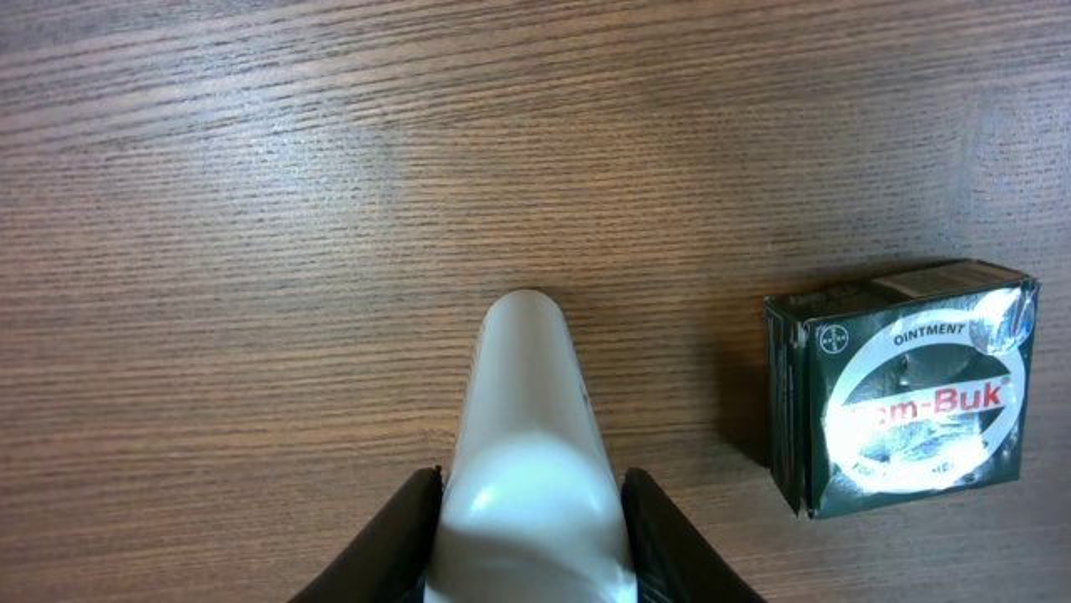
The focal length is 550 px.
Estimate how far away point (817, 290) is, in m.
0.167
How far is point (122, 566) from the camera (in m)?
0.189
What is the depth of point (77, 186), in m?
0.156
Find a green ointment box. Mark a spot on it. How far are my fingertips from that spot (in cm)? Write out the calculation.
Where the fingertips would meet: pixel (532, 495), depth ≈ 9.5 cm
Green ointment box: pixel (897, 389), depth ≈ 14.7 cm
Ahead = object depth − fingertip depth = 14.7 − 9.5 = 5.2 cm
Right of the fingertips ≈ 9.9 cm
Down from the fingertips ≈ -1.0 cm
Distance = √(ahead² + right² + down²) = √(5.2² + 9.9² + (-1.0)²) = 11.2 cm
